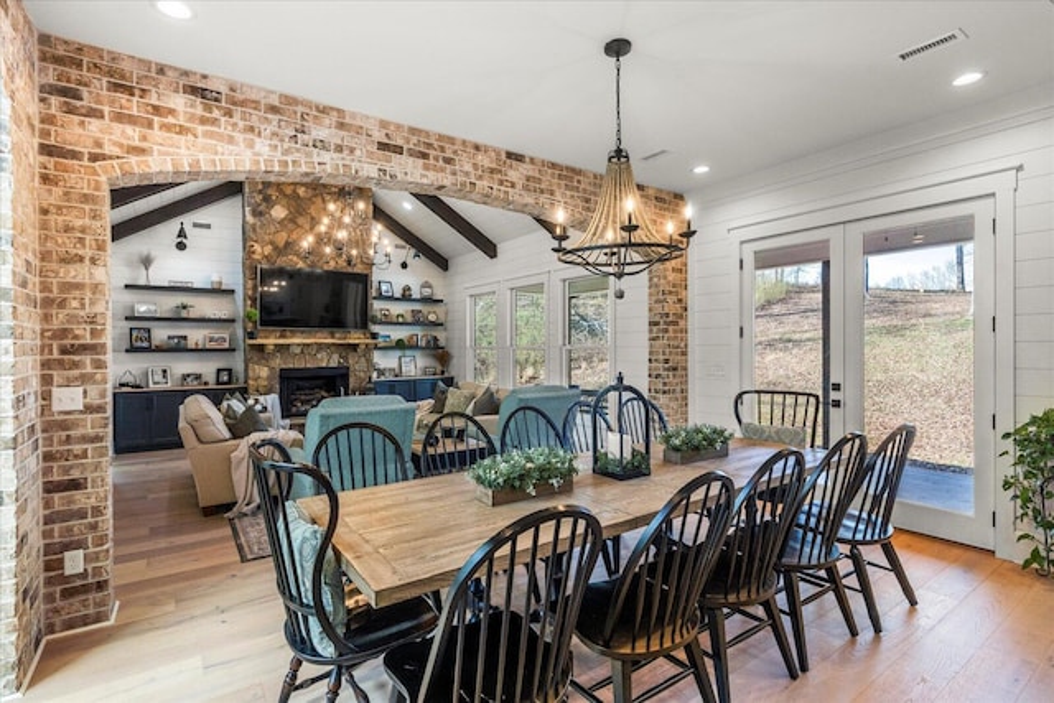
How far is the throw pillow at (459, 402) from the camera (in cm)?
643.4
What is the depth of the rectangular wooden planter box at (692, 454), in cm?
293.3
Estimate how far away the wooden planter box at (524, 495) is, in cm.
217.6
